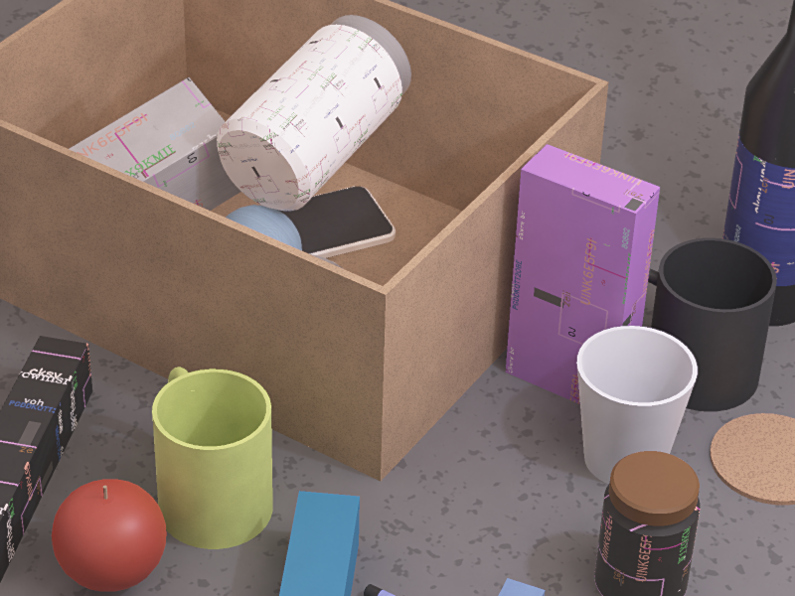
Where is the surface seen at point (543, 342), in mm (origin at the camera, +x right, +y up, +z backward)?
(105, -32, -1554)

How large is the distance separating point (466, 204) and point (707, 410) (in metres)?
0.28

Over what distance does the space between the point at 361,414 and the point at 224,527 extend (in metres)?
0.12

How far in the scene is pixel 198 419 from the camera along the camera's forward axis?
147.2 cm

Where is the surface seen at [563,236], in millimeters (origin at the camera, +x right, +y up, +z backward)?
(115, 42, -1486)

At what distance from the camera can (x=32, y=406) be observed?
1.48 metres

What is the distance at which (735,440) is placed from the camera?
153.8 cm

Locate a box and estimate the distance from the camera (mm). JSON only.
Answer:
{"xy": [575, 263], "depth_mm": 1493}

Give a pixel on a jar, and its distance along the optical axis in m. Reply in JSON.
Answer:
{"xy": [314, 112], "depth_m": 1.537}

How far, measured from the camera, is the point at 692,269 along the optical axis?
5.194 feet

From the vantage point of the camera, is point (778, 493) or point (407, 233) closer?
point (778, 493)

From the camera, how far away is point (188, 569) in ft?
4.71

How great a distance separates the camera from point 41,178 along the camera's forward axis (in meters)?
1.53

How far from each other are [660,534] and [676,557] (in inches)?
1.09

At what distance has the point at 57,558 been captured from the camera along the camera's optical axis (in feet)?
4.58

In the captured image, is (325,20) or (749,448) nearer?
(749,448)

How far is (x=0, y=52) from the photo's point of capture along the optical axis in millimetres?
1604

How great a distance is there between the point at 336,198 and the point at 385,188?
0.156ft

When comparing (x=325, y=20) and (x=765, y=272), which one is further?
(x=325, y=20)
